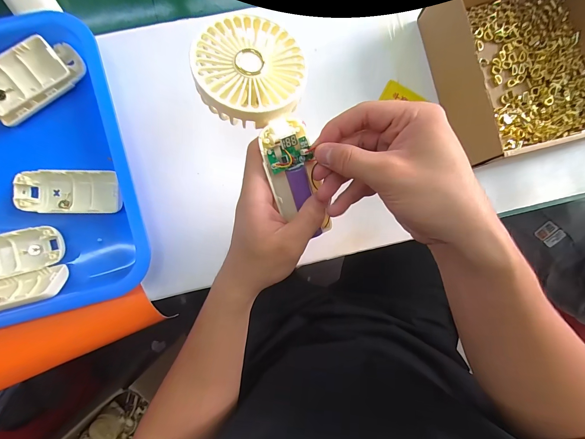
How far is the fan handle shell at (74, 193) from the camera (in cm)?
30.4
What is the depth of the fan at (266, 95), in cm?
22.7
